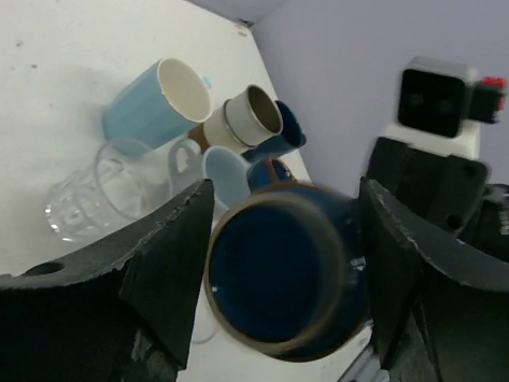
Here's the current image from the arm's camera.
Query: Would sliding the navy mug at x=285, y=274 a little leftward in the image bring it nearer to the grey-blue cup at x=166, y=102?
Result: yes
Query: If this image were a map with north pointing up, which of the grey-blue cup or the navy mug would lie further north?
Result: the grey-blue cup
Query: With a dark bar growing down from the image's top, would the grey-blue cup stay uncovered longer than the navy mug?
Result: no
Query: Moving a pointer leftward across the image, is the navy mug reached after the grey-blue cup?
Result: no
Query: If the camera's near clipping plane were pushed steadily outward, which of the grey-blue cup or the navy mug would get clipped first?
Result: the navy mug
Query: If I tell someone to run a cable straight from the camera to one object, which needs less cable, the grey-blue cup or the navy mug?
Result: the navy mug
